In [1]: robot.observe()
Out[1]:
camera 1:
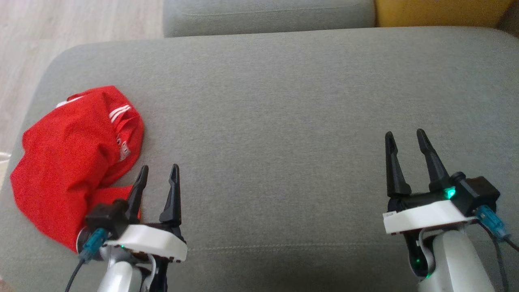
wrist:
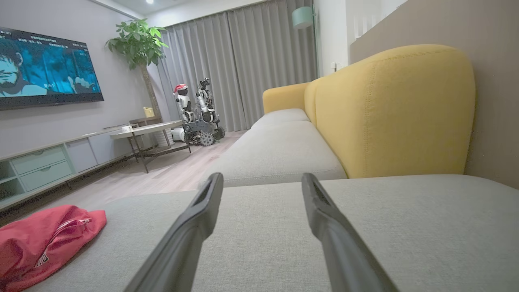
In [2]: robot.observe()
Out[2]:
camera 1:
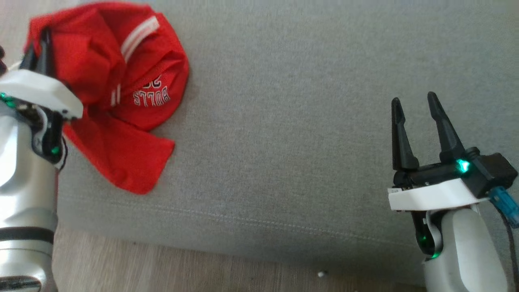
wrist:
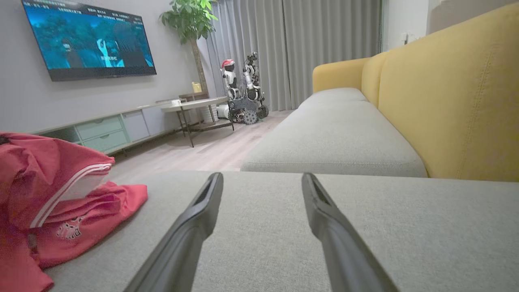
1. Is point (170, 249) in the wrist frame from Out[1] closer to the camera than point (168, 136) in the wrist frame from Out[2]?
Yes.
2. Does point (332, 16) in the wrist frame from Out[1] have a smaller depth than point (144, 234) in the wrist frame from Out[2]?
No.
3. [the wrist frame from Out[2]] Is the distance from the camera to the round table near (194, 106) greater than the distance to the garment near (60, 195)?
Yes.
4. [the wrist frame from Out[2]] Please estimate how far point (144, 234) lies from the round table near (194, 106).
2.02 m.
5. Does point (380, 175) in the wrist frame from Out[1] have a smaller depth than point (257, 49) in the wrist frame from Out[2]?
Yes.
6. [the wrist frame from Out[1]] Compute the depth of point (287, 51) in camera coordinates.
3.38 m.
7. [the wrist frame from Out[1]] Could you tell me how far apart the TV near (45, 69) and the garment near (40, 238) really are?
2.66 m.
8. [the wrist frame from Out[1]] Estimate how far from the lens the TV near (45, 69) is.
1.94 m.
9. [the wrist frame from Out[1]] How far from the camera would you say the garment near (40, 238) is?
0.34 m.
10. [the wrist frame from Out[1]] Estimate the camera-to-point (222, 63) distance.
3.60 m.
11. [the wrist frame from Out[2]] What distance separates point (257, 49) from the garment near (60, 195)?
3.82 m.
